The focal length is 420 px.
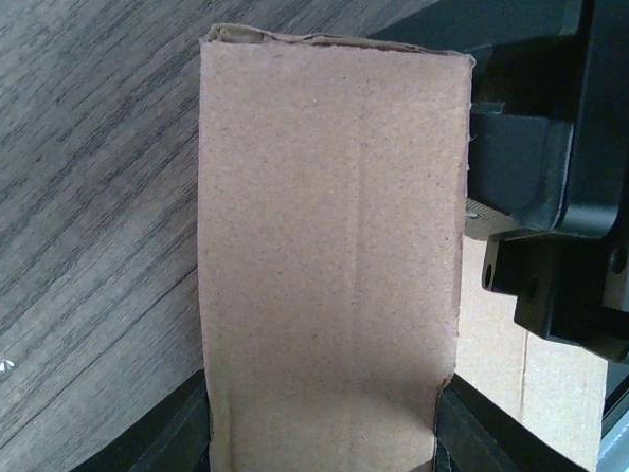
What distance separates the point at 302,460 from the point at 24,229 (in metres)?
0.135

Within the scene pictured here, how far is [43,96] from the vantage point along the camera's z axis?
0.484 feet

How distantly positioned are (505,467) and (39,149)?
169 millimetres

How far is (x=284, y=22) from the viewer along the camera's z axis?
0.536 feet

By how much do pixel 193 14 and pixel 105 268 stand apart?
0.102 meters

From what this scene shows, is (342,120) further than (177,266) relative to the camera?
No

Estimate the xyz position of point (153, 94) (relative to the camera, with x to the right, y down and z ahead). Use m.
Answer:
(-0.060, -0.053, 0.156)

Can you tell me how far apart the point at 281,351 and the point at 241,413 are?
0.047ft

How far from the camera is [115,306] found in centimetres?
16.5

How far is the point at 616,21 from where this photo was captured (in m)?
0.073

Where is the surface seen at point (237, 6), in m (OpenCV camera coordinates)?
(-0.029, -0.087, 0.158)

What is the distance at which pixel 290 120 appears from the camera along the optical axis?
70 millimetres

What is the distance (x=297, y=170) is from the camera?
2.79 inches

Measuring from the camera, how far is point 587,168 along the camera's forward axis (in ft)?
0.241

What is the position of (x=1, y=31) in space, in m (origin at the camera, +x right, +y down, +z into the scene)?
(-0.106, -0.069, 0.142)

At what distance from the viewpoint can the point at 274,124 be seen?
0.228 ft

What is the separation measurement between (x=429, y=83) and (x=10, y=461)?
20.4 cm

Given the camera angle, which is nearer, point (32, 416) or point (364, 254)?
point (364, 254)

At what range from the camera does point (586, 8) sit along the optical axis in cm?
7.5

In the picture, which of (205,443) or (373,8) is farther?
(373,8)

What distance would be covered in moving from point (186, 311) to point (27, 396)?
6.8 centimetres
